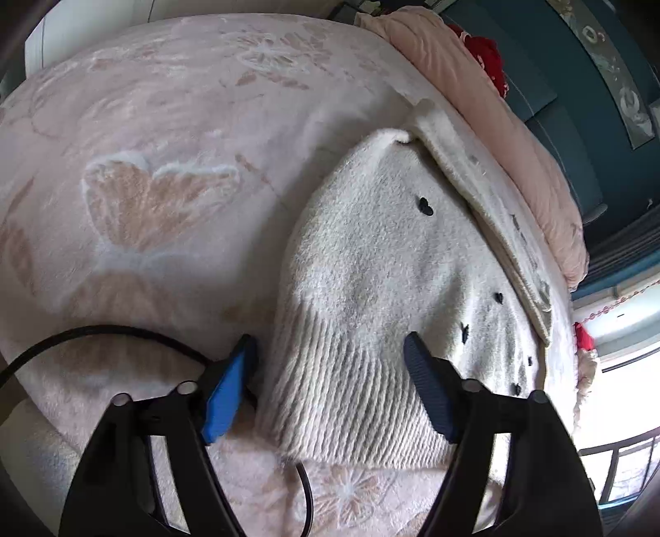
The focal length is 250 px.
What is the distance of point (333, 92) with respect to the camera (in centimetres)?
23.8

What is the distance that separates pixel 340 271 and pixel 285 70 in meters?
0.23

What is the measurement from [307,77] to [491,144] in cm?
78.5

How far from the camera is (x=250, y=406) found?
0.10 meters

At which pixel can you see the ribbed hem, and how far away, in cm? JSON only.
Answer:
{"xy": [351, 405], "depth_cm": 10.8}

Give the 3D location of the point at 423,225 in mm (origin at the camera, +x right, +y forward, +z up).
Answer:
(81, 207, 39)

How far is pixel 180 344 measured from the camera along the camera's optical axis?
0.307 ft

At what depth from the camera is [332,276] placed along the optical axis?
0.13m

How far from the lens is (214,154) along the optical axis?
132mm

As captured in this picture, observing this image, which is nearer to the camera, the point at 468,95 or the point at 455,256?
the point at 455,256

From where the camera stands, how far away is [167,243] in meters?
0.10

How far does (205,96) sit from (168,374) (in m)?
0.18

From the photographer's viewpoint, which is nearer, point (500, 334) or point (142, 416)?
point (142, 416)

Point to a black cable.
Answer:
[103, 331]

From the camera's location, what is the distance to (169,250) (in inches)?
4.07

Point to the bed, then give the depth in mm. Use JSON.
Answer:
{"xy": [165, 124], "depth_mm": 117}

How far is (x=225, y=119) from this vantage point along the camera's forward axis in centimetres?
14.4

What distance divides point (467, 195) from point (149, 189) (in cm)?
33.0

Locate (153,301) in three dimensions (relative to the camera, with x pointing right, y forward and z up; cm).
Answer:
(-7.9, 9.3, -1.4)

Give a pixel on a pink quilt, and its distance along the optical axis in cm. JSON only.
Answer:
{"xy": [516, 136], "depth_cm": 64.1}

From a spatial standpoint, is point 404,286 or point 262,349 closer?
point 262,349
